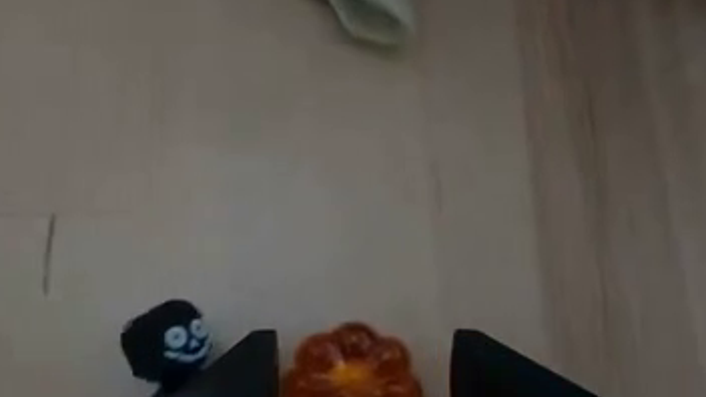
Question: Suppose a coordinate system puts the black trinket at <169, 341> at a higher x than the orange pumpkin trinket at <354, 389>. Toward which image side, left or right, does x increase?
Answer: left

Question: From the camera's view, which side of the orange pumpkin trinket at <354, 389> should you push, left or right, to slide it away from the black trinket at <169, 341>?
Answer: left

